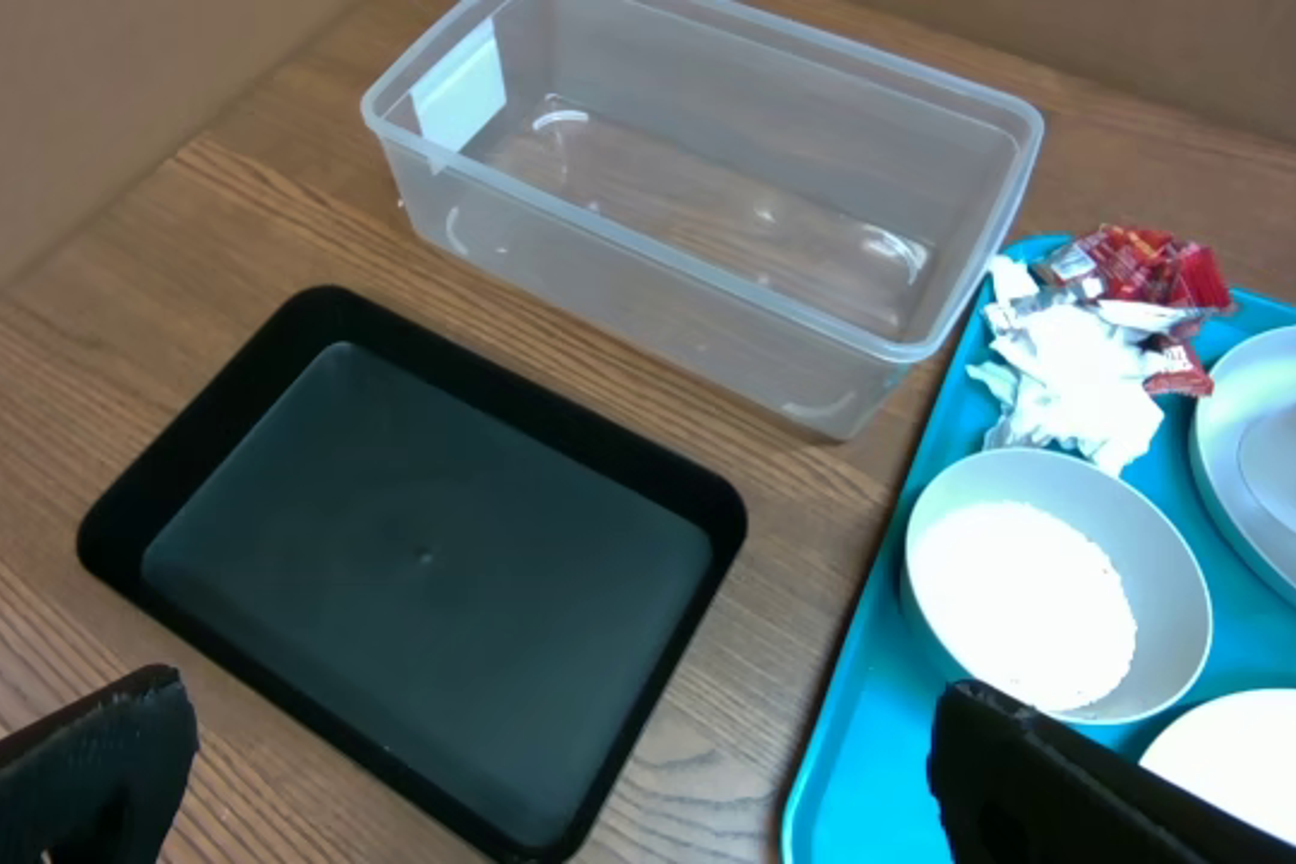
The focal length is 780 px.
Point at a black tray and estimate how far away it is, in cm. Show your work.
Pixel: (435, 553)
Edges: (164, 431), (658, 694)
Apparent size = √((658 - 164)² + (694 - 431)²) = 560 px
Real size ≈ 27.2 cm
Distance from the camera = focal length · real size / apparent size = 780 · 27.2 / 560 = 37.9 cm
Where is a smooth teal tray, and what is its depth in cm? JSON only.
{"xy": [862, 817], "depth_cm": 32.5}
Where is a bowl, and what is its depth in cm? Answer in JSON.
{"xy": [1038, 478], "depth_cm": 36.0}
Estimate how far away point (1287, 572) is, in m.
0.363
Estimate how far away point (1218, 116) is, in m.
0.524
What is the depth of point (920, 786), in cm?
33.0
